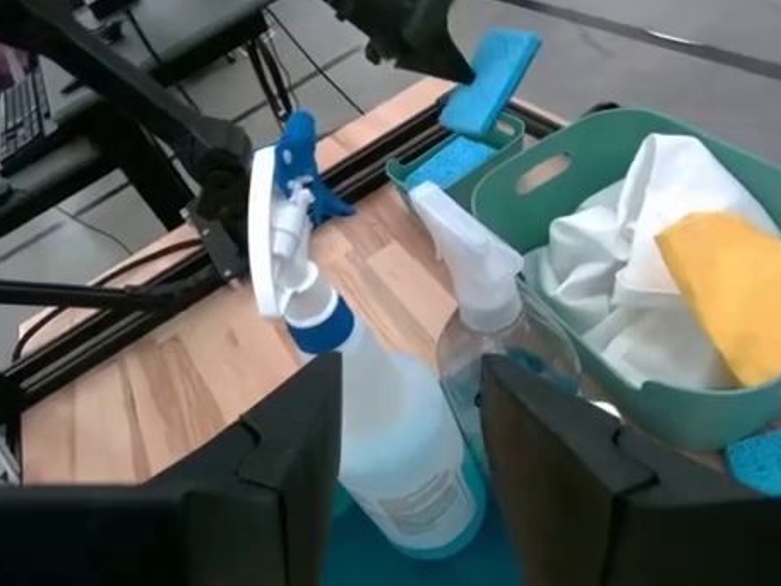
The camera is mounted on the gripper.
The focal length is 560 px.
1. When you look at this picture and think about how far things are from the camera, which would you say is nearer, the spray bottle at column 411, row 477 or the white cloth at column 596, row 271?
spray bottle
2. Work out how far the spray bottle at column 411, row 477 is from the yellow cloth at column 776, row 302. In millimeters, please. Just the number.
272
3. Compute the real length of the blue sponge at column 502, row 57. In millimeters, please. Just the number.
113
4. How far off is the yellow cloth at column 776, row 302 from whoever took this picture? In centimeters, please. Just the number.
36.9
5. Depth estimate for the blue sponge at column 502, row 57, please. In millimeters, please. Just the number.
539
